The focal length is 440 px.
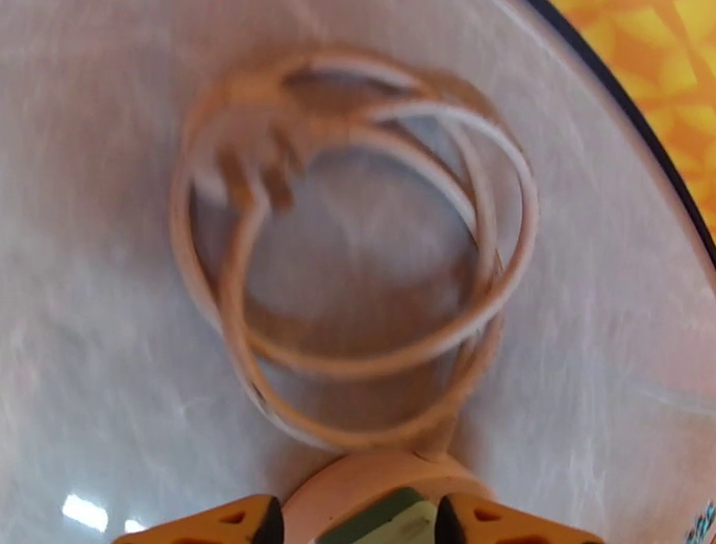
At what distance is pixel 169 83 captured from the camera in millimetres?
128

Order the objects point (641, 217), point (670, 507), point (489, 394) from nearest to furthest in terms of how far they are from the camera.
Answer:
point (489, 394) → point (641, 217) → point (670, 507)

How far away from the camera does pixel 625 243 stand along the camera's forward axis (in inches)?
8.69

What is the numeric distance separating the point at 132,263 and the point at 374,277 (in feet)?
0.281

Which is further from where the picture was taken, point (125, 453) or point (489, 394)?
point (489, 394)

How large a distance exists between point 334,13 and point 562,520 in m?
0.305

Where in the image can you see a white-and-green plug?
(380,535)

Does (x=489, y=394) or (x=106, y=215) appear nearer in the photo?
(x=106, y=215)

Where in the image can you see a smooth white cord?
(496, 286)

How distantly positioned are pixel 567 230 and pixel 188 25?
190mm

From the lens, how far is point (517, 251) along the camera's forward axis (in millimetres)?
185

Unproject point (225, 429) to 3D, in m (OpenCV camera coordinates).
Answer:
(-0.047, 0.056, 0.144)

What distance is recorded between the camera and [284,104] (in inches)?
5.55

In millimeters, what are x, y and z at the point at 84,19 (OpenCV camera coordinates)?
(-98, -93, 112)

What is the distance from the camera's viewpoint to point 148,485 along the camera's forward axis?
133 millimetres

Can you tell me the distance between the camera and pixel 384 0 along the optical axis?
154 mm

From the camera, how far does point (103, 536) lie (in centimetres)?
12.6

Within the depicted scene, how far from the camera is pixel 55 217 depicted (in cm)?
11.7

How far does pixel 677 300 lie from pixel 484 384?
19.6cm
